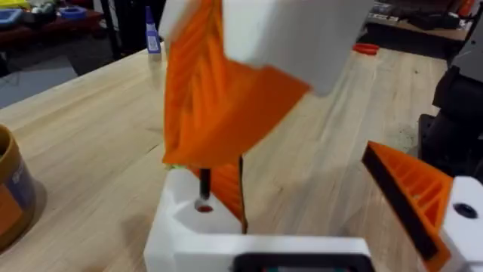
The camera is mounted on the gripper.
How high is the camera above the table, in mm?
287 mm.
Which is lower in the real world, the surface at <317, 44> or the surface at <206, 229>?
The surface at <206, 229>.
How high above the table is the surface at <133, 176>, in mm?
0 mm.
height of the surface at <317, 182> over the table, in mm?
0 mm.
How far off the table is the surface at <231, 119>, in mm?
246 mm.
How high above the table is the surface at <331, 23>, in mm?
271 mm.
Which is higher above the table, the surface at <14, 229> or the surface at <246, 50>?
The surface at <246, 50>.
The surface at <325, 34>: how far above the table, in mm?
269 mm.
